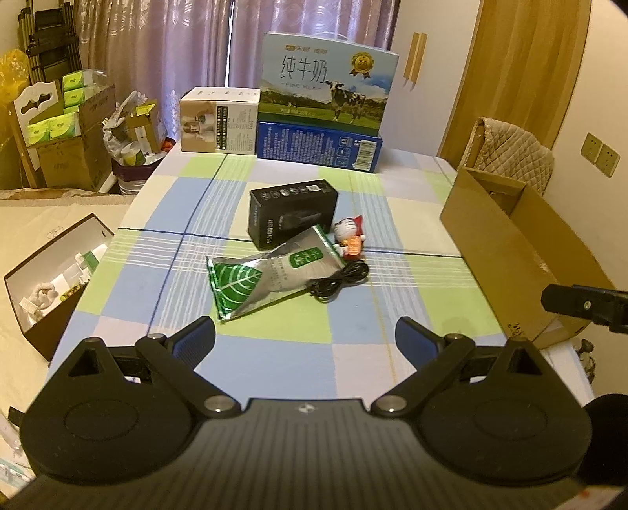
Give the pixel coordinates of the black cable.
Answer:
(340, 281)

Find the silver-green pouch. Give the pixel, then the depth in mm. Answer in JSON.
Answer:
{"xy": [271, 275], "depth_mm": 359}

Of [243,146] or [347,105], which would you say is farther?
[243,146]

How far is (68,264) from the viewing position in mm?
637

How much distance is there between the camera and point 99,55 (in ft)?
3.712

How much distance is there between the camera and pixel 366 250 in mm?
472

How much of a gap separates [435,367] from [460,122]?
0.925 meters

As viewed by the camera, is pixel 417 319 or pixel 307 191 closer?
pixel 417 319

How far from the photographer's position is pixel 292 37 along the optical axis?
1.546 feet

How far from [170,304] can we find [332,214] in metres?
0.276

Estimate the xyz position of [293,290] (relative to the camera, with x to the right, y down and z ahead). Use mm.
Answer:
(-17, 53, 375)

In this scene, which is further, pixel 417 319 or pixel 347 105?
pixel 347 105

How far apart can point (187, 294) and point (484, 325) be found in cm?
43.4

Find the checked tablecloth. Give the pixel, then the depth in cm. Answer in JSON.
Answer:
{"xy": [275, 334], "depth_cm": 33.6}

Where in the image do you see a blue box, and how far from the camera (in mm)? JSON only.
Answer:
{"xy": [318, 149], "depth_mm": 640}

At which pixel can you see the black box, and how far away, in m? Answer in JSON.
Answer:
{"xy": [293, 212], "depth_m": 0.422}

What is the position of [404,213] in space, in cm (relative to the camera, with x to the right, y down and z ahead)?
(20.0, -7.2, 57.1)

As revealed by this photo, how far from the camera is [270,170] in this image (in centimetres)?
61.8

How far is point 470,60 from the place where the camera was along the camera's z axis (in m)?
0.623

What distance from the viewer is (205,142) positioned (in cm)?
62.5

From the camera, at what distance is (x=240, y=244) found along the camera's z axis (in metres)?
0.444

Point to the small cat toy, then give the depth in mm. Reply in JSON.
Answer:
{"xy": [349, 239], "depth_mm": 433}

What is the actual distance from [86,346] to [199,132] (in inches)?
24.99
